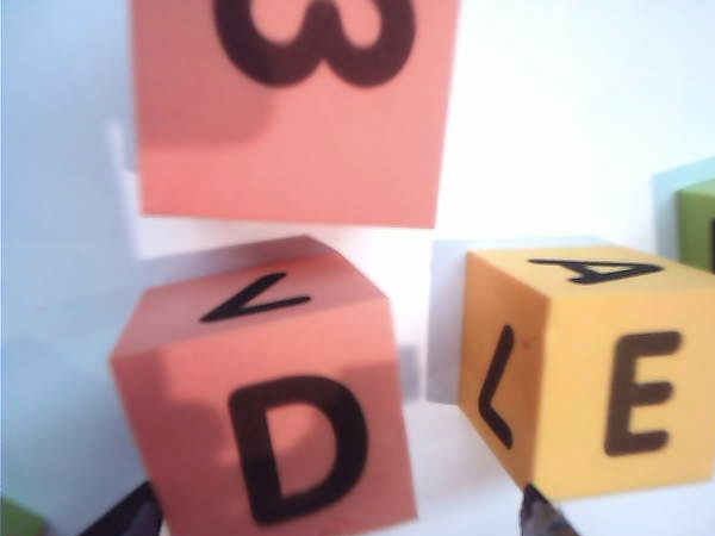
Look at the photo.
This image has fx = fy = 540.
<question>Would tapping the yellow alligator block at pixel (602,354) from the right move it closer to the middle of the image?</question>
<answer>yes</answer>
<question>Starting at the yellow alligator block at pixel (602,354) in the picture, which horizontal direction leads toward the coral block at pixel (257,380), left or right?</question>
<answer>left</answer>
